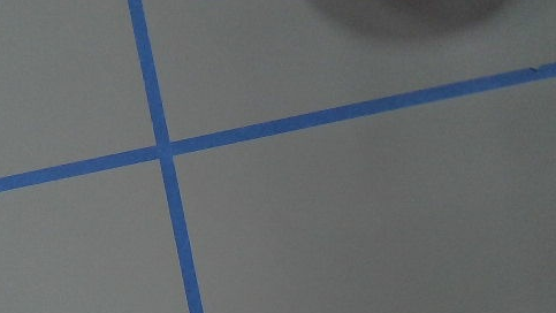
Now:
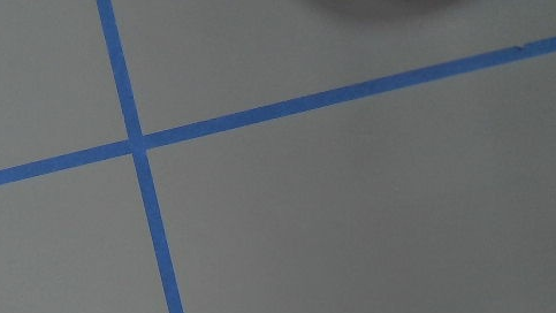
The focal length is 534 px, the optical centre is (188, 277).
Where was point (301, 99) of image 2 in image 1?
[323, 112]
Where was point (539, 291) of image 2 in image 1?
[549, 304]
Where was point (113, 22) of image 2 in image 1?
[145, 33]
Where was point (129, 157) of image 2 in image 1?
[156, 162]
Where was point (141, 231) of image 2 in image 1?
[165, 234]
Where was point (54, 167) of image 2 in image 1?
[84, 169]
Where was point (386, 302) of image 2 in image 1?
[400, 309]
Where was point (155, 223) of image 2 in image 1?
[180, 226]
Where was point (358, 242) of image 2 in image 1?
[375, 250]
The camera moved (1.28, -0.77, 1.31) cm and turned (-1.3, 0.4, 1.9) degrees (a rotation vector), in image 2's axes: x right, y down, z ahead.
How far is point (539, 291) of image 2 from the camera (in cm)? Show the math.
In image 1: (549, 304)
Lens distortion: small
With the camera's turn undone = (549, 304) rotated by (1.3, -0.4, -1.9) degrees = (544, 280)
Disparity in y = 280 - 291 = -11 px
Pixels from centre = 280 - 277 = 3 px
Depth = (focal length × move down - pixels from centre × move ahead) / disparity = (534 × (-0.77) - 3 × 1.31) / (-11) = (-411.18 - 3.93) / (-11) = -415.11 / (-11) = 37.7 cm
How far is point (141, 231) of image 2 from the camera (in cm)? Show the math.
In image 1: (165, 234)
Lens distortion: small
With the camera's turn undone = (165, 234) rotated by (1.3, -0.4, -1.9) degrees = (160, 223)
Disparity in x = 160 - 141 = 19 px
Pixels from centre = 160 - 188 = -28 px
Depth = (focal length × move right - pixels from centre × move ahead) / disparity = (534 × 1.28 - (-28) × 1.31) / 19 = (683.52 - (-36.68)) / 19 = 720.2 / 19 = 37.9 cm
